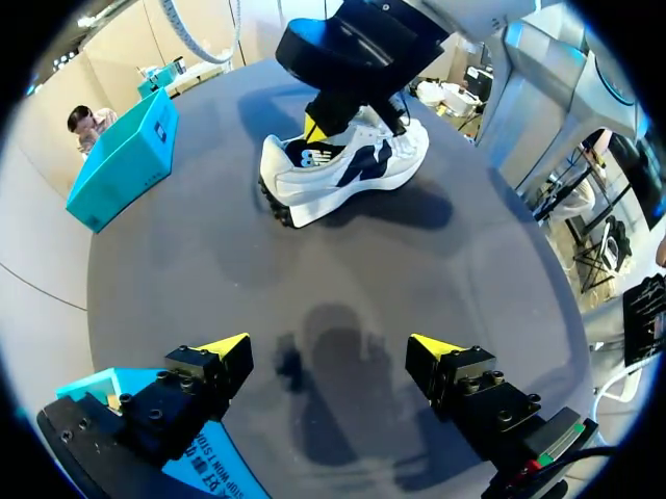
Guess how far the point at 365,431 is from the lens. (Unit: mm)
194

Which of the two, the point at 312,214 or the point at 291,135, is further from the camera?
point at 291,135

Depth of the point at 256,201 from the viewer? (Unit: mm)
324

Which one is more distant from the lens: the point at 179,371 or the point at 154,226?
point at 154,226

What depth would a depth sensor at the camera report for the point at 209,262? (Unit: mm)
286

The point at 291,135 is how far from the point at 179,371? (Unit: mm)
435

